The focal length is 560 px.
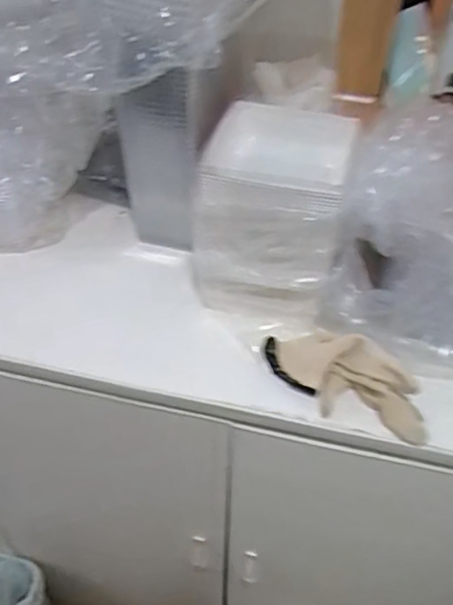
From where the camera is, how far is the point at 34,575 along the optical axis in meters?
0.972

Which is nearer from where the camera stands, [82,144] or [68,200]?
[82,144]

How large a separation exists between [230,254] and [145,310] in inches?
5.60

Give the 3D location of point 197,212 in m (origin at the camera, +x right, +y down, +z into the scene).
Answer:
(-0.027, -0.083, 0.536)

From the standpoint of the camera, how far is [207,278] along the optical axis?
0.583 metres

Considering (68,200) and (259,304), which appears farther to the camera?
(68,200)

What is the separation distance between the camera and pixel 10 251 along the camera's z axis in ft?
2.287

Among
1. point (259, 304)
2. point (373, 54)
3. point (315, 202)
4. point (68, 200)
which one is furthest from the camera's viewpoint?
point (68, 200)

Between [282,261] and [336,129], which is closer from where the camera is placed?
[282,261]

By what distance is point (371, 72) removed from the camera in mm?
709

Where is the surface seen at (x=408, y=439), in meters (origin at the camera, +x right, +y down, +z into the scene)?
(0.170, 0.128, 0.510)

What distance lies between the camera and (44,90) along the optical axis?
567 millimetres

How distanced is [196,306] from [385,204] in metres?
0.228

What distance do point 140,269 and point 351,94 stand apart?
1.111 ft

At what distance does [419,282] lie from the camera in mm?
477

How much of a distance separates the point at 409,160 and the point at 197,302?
258 mm

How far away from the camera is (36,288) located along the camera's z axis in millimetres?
674

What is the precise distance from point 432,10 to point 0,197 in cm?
62.9

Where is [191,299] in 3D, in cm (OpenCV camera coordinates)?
(-3.9, -0.3, 63.4)

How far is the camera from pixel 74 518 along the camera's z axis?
3.440 ft

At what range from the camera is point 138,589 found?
3.480ft

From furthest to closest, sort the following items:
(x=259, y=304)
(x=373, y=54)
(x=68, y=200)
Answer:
(x=68, y=200) > (x=373, y=54) > (x=259, y=304)

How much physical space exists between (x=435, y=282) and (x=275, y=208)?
154mm
